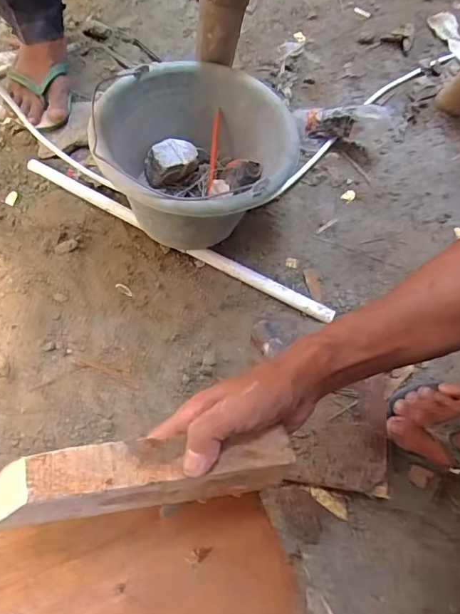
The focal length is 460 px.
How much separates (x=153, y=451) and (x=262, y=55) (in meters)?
0.754

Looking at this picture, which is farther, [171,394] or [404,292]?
[171,394]

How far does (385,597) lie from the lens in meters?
0.540

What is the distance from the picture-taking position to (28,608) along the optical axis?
1.195 feet

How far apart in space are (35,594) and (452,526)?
0.447m

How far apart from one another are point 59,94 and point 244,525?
68.8 cm

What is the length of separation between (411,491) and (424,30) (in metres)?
0.814

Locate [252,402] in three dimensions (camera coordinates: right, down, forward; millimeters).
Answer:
(15, 68, 353)

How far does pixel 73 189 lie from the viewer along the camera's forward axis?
69.7 centimetres

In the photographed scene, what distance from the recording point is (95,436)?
572 mm

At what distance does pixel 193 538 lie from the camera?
41.8 centimetres

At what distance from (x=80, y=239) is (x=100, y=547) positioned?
0.424 metres

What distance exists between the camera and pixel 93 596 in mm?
379

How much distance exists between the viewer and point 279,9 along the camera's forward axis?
0.888m

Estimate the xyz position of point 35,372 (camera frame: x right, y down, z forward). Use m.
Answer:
(-0.258, 0.085, 0.598)

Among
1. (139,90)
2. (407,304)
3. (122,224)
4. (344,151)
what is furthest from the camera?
(344,151)

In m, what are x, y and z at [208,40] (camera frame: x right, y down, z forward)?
(-0.028, -0.350, 0.574)

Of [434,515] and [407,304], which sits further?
[434,515]

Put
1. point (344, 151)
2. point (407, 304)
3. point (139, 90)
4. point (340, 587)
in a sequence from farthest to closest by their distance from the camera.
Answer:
point (344, 151)
point (139, 90)
point (340, 587)
point (407, 304)

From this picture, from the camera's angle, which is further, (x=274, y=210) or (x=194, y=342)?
(x=274, y=210)

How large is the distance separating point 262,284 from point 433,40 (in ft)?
2.036

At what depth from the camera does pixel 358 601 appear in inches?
21.11

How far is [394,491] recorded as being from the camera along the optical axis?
583 millimetres
